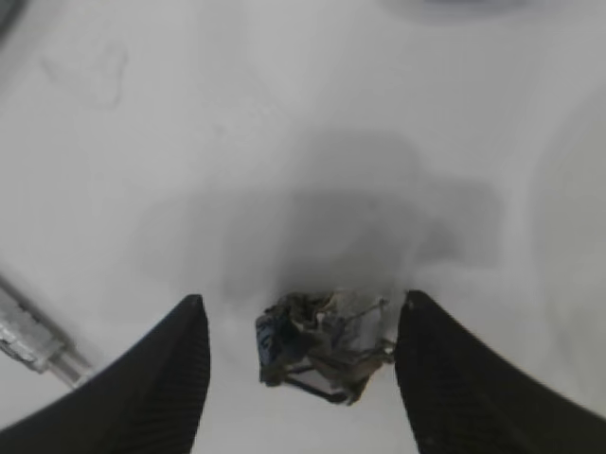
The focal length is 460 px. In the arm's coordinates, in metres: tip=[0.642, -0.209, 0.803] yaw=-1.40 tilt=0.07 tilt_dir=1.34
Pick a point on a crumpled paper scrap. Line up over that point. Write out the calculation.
Crumpled paper scrap: at (322, 345)
Where the gripper would land: (300, 307)
Offset right in the image ≈ 0.006 m
Offset up in the image ≈ -0.004 m
Image right, in the arm's axes = (cos(yaw), sin(yaw)) = (cos(-1.40), sin(-1.40)) = (0.170, -0.985)
Image up, in the arm's axes = (-sin(yaw), cos(yaw)) = (0.985, 0.170)
Move = offset right × image right + offset up × image up = 0.006 × (0.170, -0.985) + (-0.004) × (0.985, 0.170) = (-0.003, -0.007) m
Goal = tip + move = (0.642, -0.209) + (-0.003, -0.007) = (0.639, -0.216) m
Distance to move = √((-0.003)² + (-0.007)²) = 0.008 m
Lined up to begin with (within 0.02 m)? 0.008 < 0.02, so yes
